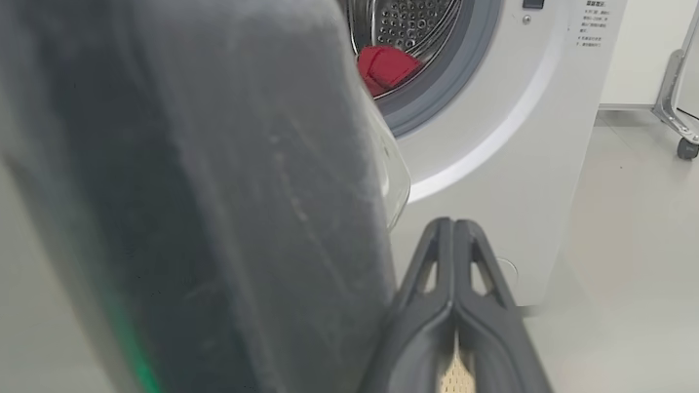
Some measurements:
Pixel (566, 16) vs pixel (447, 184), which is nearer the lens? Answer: pixel (566, 16)
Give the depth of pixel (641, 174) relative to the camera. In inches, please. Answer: 41.1
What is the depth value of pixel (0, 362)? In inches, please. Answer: 22.0
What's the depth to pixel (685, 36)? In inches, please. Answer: 39.0
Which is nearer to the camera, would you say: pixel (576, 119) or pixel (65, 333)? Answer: pixel (576, 119)
